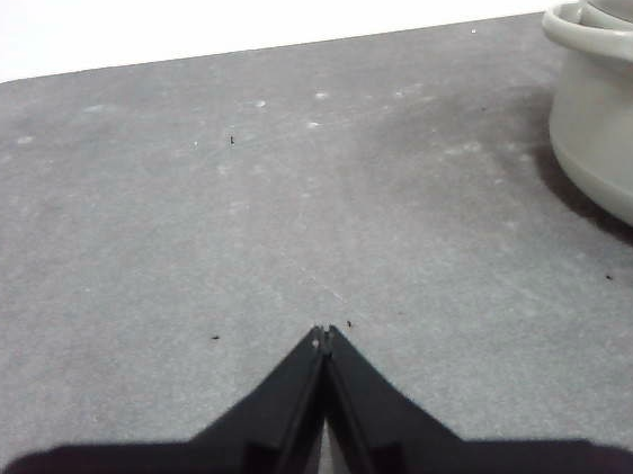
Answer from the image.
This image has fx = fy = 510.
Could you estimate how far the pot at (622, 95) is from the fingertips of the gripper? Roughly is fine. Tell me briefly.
Roughly 230 mm.
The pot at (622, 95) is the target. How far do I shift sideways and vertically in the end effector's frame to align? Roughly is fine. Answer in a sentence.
It's 155 mm right and 49 mm up in the gripper's frame.
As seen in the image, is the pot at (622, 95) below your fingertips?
No.
